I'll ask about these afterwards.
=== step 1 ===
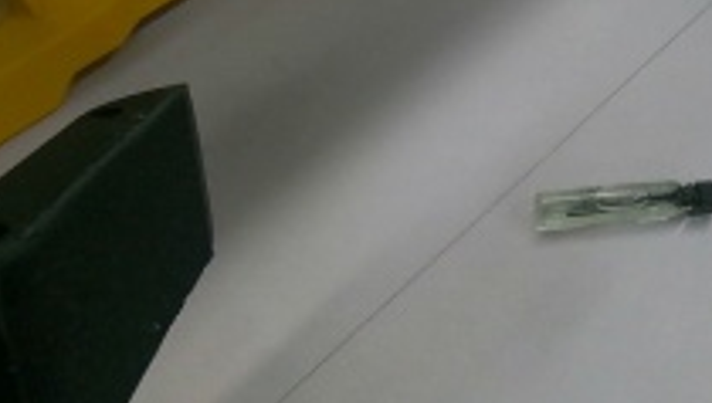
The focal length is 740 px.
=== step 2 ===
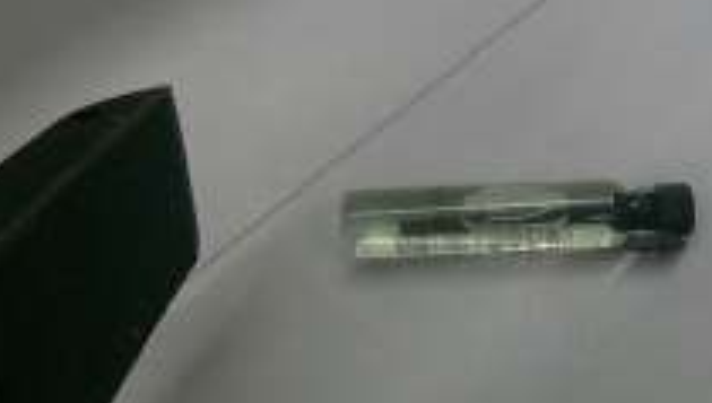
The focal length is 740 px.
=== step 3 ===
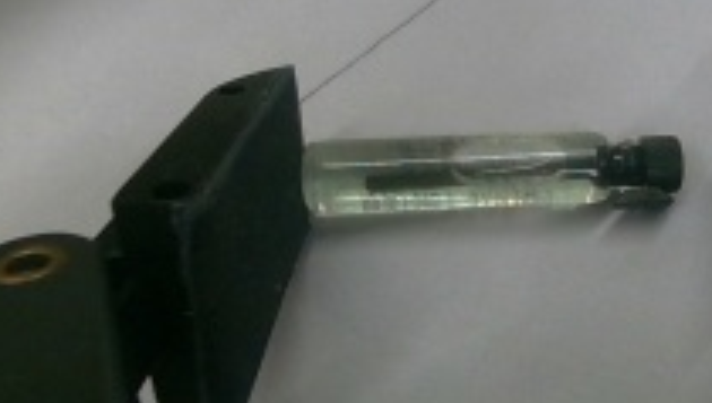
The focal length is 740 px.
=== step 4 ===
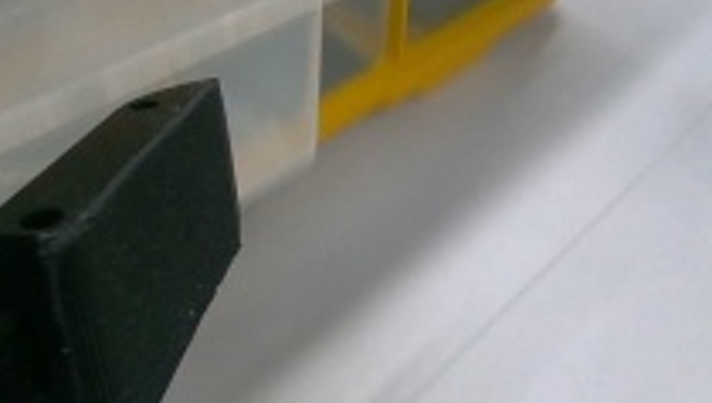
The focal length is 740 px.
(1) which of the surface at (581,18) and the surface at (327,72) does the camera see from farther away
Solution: The surface at (581,18).
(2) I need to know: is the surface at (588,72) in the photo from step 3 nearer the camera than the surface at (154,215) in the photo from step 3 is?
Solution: No.
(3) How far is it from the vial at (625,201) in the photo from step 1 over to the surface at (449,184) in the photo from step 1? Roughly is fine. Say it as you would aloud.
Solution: Five centimetres.
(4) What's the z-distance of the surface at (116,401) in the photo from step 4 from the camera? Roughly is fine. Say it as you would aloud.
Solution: Eight centimetres.
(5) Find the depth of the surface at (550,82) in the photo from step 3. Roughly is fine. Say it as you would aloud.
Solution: Eleven centimetres.
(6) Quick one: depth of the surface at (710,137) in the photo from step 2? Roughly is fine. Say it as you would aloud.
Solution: Eleven centimetres.
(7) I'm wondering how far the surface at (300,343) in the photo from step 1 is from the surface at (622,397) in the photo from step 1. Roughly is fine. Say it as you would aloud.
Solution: Eight centimetres.
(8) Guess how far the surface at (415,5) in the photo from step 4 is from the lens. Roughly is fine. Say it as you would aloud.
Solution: Thirty-six centimetres.
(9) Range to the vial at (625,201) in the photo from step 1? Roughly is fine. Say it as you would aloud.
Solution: Twenty centimetres.
